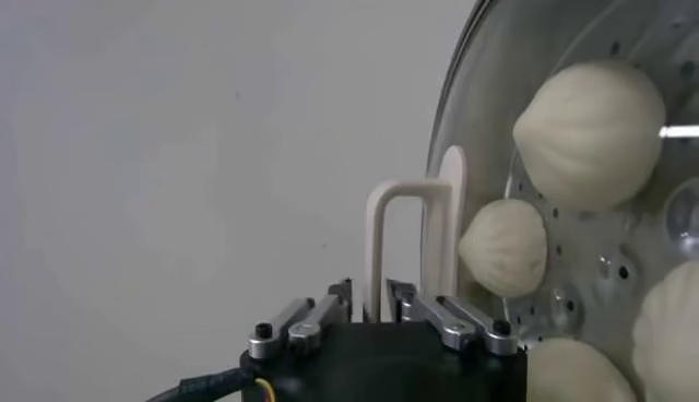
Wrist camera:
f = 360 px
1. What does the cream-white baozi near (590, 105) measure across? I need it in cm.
about 6.7 centimetres
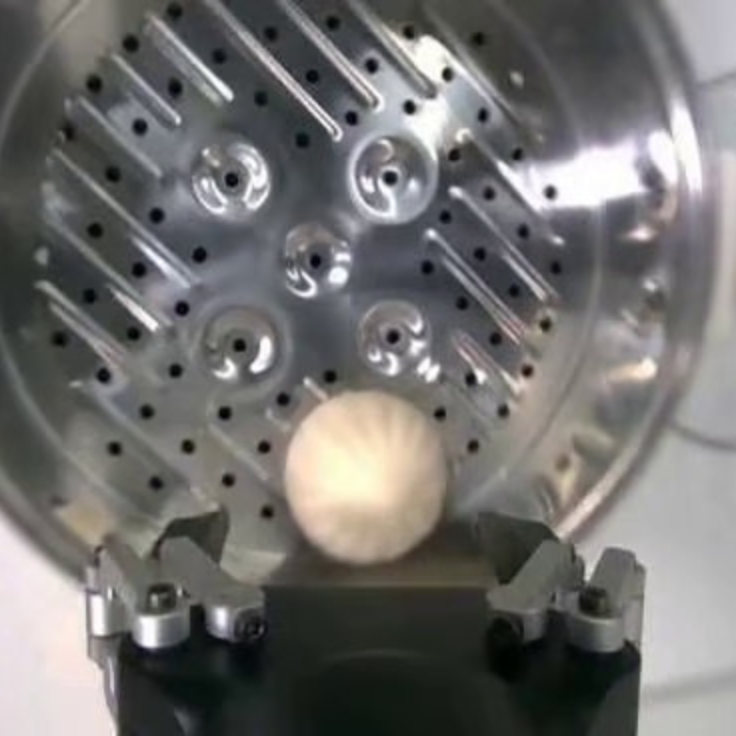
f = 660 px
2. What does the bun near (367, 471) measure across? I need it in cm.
about 7.2 centimetres
